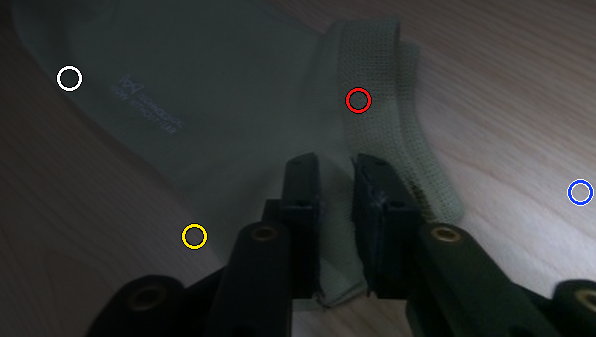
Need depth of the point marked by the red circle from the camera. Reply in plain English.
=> Depth: 9.4 cm.
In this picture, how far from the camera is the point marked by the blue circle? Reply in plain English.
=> Close to 10.4 cm.
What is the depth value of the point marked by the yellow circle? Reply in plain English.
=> I'd estimate 11.8 cm.
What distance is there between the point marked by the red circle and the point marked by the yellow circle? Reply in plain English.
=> 7.3 cm
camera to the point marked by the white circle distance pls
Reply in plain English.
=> Around 13.5 cm.
